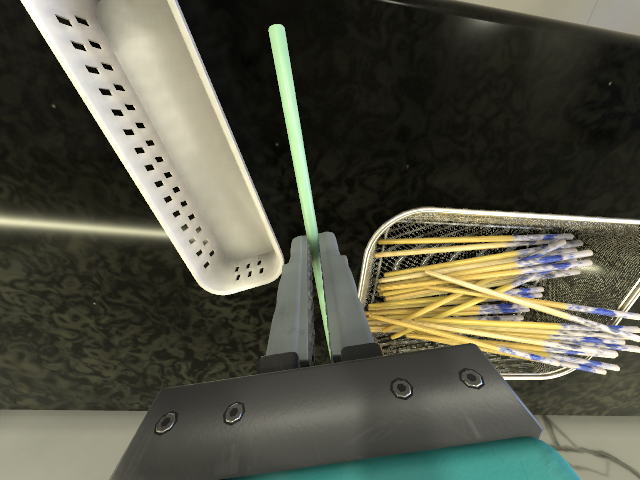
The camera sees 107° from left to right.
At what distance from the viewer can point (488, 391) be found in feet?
0.16

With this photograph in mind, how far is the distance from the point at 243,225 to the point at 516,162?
0.35 m

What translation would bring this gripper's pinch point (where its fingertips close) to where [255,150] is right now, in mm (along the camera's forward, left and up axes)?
(98, 69, 104)

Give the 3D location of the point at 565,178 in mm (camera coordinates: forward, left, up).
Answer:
(300, -312, 78)

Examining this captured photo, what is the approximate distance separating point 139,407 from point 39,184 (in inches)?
15.98

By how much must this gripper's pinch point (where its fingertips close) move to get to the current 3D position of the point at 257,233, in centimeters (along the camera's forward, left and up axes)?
(13.7, 7.7, 1.2)

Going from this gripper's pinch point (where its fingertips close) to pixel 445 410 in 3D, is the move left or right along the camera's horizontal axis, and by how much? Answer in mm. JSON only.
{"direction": "right", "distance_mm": 28}

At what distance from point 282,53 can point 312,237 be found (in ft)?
0.32

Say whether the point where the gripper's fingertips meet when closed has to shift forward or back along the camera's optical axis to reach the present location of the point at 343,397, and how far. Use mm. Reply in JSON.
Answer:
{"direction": "back", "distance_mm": 117}

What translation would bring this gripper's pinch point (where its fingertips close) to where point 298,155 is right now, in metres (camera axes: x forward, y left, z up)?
(-0.034, 0.008, 0.051)

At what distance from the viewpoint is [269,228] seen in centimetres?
24.6

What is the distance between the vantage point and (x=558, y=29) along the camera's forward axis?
0.776ft

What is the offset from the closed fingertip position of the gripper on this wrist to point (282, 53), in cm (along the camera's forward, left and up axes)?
(-5.4, 1.4, 9.4)

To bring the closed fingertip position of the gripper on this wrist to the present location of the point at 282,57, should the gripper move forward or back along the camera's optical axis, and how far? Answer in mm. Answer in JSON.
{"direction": "back", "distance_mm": 53}

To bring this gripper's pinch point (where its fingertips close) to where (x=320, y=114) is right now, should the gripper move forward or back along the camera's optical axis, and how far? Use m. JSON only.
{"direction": "forward", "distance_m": 0.087}

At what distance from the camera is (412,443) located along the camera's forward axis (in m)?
0.04

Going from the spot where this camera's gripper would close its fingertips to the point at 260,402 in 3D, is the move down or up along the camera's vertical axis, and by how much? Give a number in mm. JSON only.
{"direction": "down", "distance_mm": 33}

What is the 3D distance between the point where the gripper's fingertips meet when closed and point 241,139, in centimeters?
16.9

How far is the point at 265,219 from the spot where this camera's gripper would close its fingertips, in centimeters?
9.3

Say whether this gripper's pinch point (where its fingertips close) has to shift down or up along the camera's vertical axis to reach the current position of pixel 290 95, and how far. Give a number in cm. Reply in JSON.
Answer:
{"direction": "up", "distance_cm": 7.8}
